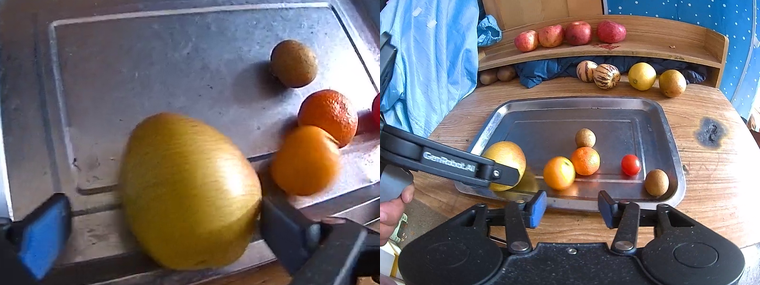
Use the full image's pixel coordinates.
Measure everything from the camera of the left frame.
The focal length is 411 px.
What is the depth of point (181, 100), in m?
0.211
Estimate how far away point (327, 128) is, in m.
0.193
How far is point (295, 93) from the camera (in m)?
0.228
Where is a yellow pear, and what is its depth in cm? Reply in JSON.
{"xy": [190, 189], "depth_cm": 13.0}
